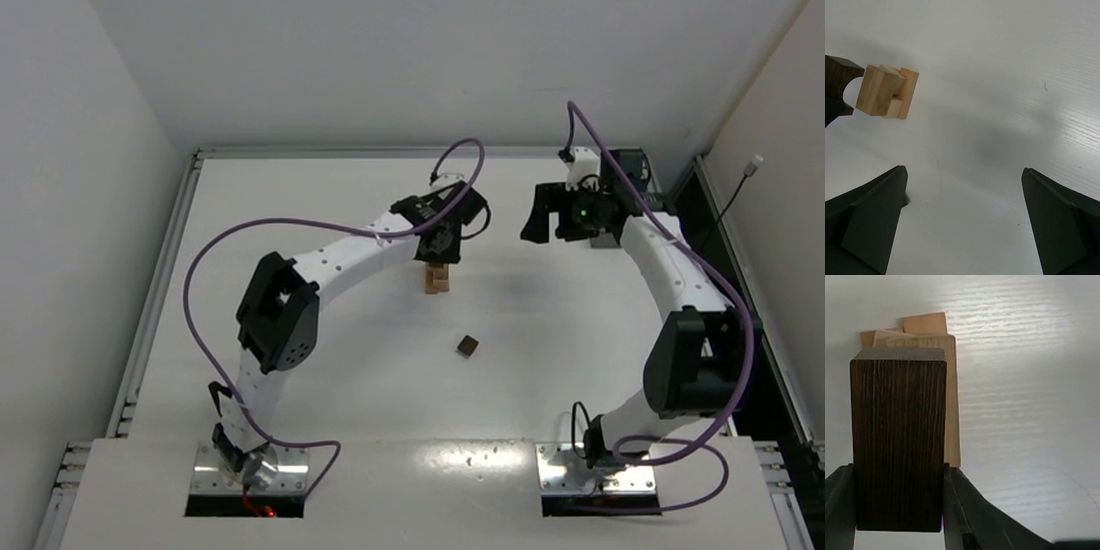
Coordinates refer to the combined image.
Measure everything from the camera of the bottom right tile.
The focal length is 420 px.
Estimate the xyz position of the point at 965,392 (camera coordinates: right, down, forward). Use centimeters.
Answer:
(0.1, -1.2, 25.9)

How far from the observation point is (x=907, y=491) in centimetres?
13.9

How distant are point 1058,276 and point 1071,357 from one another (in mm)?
48

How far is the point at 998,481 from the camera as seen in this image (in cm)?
27.3

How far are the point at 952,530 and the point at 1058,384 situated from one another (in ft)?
0.586

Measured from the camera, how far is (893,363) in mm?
128

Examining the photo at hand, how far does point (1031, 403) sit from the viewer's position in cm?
26.5

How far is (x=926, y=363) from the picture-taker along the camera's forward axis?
0.422ft

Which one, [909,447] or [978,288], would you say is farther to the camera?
[978,288]

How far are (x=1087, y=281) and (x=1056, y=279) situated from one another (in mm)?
18

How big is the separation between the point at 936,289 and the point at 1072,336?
0.086m

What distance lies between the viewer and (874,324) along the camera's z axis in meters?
0.245

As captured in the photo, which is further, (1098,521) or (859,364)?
(1098,521)

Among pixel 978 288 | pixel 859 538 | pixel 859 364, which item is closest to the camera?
pixel 859 364

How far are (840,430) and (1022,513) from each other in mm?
129

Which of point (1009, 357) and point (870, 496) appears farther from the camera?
point (1009, 357)

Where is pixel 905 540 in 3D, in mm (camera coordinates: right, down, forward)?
(-38, 85, 274)

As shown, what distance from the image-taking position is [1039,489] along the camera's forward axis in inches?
10.89

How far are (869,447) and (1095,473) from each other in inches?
7.33

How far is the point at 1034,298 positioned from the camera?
252mm

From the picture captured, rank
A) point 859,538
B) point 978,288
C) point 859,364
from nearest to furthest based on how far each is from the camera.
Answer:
point 859,364 < point 978,288 < point 859,538

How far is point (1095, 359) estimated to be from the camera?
26.3 cm

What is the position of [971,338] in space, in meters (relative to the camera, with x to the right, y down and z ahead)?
(0.005, -0.044, 0.253)
